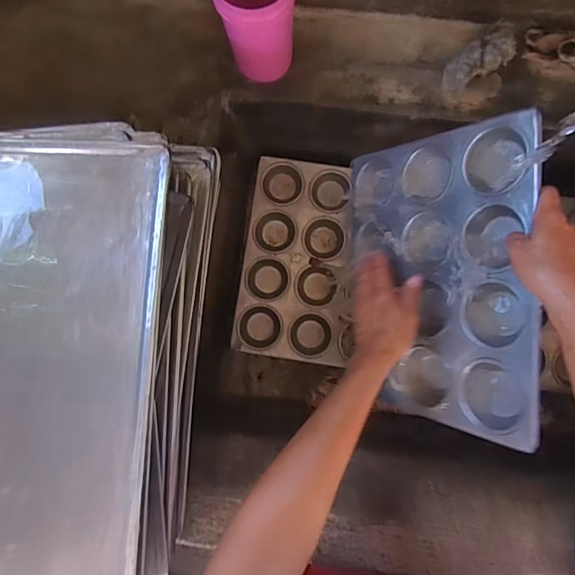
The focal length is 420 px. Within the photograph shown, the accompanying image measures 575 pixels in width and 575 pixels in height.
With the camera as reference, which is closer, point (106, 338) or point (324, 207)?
point (106, 338)

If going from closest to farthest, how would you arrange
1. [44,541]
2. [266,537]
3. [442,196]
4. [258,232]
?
[266,537] < [44,541] < [442,196] < [258,232]

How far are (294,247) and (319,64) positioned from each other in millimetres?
286

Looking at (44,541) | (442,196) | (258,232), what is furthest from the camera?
(258,232)

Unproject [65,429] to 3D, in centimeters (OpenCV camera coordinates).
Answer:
(-19.5, 12.3, 38.4)

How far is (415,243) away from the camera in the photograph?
52.0cm

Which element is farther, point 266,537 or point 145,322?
point 145,322

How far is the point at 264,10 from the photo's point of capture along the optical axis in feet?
1.371

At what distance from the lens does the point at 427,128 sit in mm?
547

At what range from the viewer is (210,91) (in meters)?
0.545

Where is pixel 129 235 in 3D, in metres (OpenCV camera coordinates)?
(-0.147, -0.050, 0.391)

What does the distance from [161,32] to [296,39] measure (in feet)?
0.619

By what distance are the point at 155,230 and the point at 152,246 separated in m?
0.015

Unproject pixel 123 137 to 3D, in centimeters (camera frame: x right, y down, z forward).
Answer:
(-15.9, -14.7, 40.0)

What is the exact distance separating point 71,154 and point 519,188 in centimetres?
44.1

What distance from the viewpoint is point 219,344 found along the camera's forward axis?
2.359 feet

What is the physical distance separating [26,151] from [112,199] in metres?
0.097

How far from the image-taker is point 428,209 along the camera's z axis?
1.636 ft

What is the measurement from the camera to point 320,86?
1.773 feet

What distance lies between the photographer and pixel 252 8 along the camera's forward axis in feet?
1.356

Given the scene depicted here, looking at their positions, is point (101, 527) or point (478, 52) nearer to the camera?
point (101, 527)

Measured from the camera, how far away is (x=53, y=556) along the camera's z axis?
0.371 metres

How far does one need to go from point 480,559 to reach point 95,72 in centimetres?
77.1
